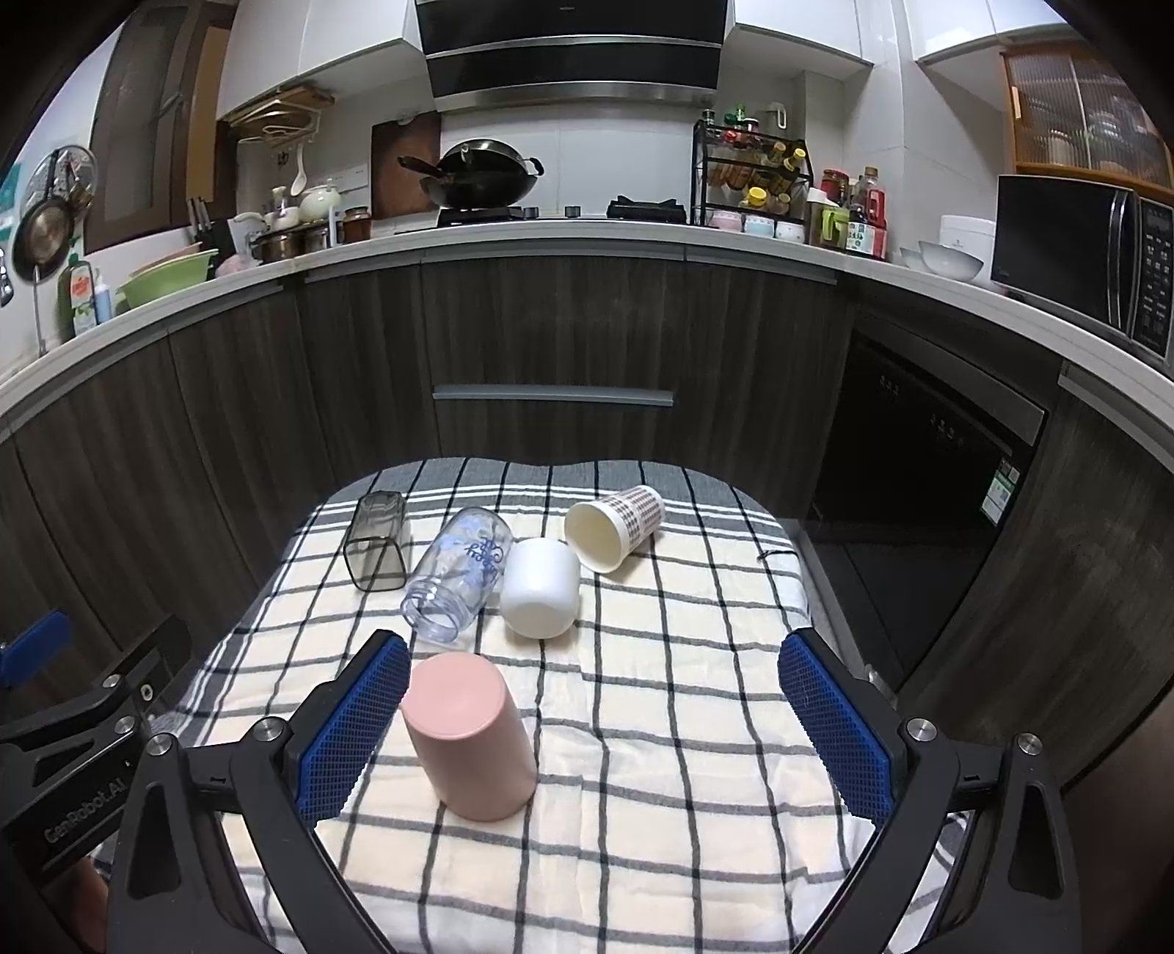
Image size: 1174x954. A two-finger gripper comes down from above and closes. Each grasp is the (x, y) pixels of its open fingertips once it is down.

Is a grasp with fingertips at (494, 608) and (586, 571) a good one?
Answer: Yes

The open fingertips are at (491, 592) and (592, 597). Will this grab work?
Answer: Yes

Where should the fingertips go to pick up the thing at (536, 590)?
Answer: [[492, 588], [591, 591]]

